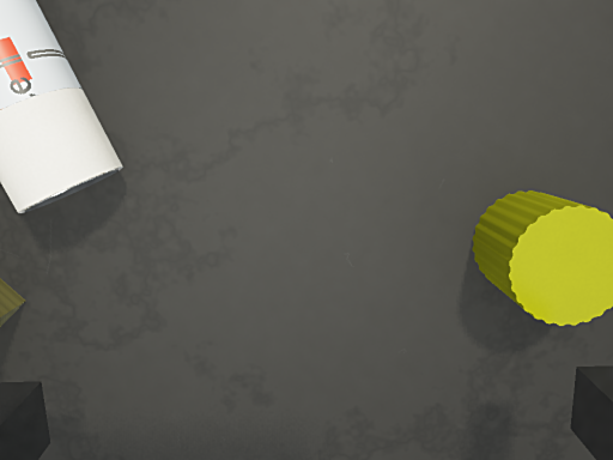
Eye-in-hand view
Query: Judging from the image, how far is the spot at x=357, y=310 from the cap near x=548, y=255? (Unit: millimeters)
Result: 53mm
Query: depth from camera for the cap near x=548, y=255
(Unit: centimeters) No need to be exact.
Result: 12cm
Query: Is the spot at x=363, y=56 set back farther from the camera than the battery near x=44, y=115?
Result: yes
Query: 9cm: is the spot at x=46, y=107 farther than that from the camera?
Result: yes
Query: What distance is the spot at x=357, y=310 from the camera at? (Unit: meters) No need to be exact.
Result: 0.15m
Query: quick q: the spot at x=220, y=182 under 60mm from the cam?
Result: no
